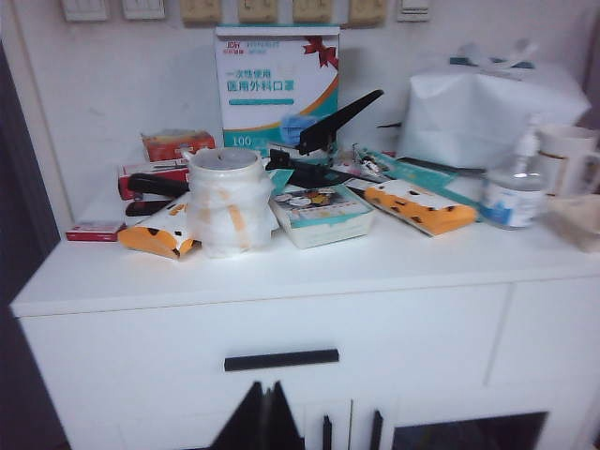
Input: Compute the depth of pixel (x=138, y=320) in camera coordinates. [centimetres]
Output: 51.2 centimetres
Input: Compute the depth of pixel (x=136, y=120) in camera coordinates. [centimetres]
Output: 106.4 centimetres
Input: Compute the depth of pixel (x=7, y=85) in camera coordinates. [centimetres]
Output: 96.5 centimetres
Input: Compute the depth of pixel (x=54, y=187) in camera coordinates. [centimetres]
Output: 111.7 centimetres
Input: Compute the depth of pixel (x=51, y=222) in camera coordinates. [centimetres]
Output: 117.7 centimetres
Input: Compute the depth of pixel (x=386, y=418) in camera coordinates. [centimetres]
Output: 65.0 centimetres
